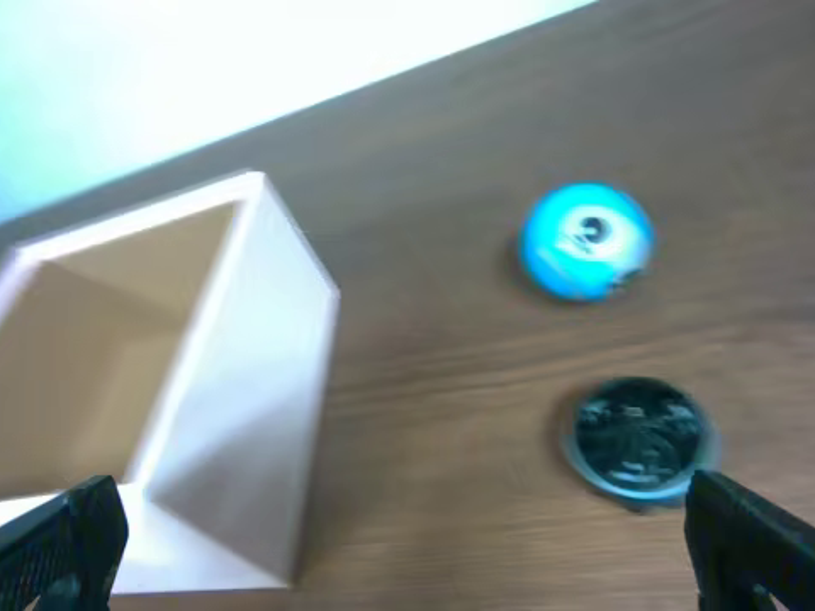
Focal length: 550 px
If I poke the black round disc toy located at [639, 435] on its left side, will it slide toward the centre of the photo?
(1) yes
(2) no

(2)

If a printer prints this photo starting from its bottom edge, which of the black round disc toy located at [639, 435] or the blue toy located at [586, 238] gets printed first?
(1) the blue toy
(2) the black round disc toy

(2)

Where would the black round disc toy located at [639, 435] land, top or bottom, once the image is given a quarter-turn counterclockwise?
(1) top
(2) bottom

(1)

